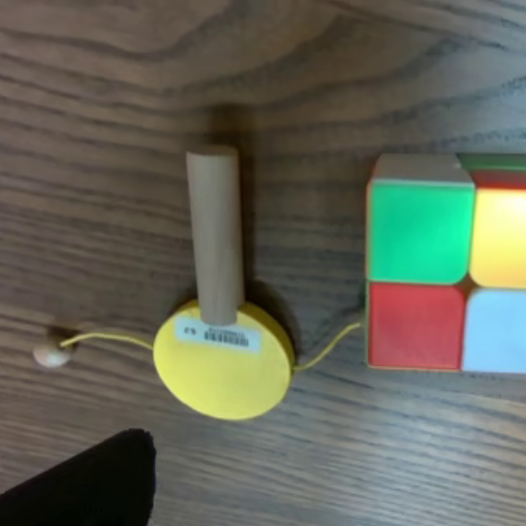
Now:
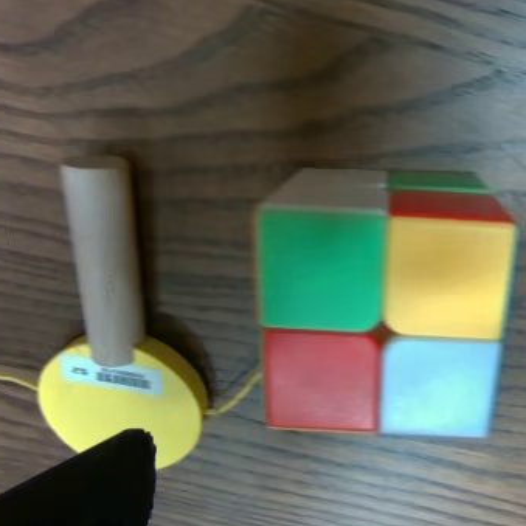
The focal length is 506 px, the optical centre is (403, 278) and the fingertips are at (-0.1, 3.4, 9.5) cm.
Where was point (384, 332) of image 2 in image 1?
[469, 285]
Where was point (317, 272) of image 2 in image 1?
[416, 235]
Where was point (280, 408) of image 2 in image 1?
[379, 350]
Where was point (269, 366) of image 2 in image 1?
[373, 314]
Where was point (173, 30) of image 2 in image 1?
[276, 37]
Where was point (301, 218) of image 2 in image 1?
[404, 190]
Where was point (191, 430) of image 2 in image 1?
[281, 383]
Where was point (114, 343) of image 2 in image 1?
[221, 305]
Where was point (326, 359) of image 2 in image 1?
[420, 307]
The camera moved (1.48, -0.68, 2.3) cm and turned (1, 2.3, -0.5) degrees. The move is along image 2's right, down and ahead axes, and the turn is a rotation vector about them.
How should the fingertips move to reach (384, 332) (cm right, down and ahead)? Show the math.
Same point in image 1: (469, 285)
Lens distortion: small
Corrected for the turn = (469, 285) rotated by (-1, -2.3, 0.5) degrees = (448, 294)
Shift in x = 448 - 384 = 64 px
Pixels from centre = 448 - 403 = 45 px
Depth = (focal length * move right - pixels from centre * move ahead) / shift = (506 * 1.48 - 45 * 2.3) / 64 = (748.88 - 103.5) / 64 = 645.38 / 64 = 10.1 cm
Right of the camera = (x - centre x) * depth / focal length = (384 - 403) * 10.1 / 506 = -0.4 cm
Down from the camera = (y - centre y) * depth / focal length = (332 - 278) * 10.1 / 506 = 1.1 cm
Offset = (right, down, depth) - fingertips = (-0.4, 1.1, 10.1) - (-0.1, 3.4, 9.5) = (-0.3, -2.3, 0.6) cm
Between the fingers? no
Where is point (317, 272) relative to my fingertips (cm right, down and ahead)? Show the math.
Same point in image 1: (416, 235)
Lens distortion: small
Corrected for the turn = (416, 235) rotated by (-1, -2.3, 0.5) degrees = (396, 244)
Shift in x = 396 - 317 = 79 px
Pixels from centre = 396 - 403 = -7 px
Depth = (focal length * move right - pixels from centre * move ahead) / shift = (506 * 1.48 - (-7) * 2.3) / 79 = (748.88 - (-16.1)) / 79 = 764.98 / 79 = 9.7 cm
Right of the camera = (x - centre x) * depth / focal length = (317 - 403) * 9.7 / 506 = -1.6 cm
Down from the camera = (y - centre y) * depth / focal length = (272 - 278) * 9.7 / 506 = -0.1 cm
Offset = (right, down, depth) - fingertips = (-1.6, -0.1, 9.7) - (-0.1, 3.4, 9.5) = (-1.5, -3.5, 0.2) cm
Between the fingers? no
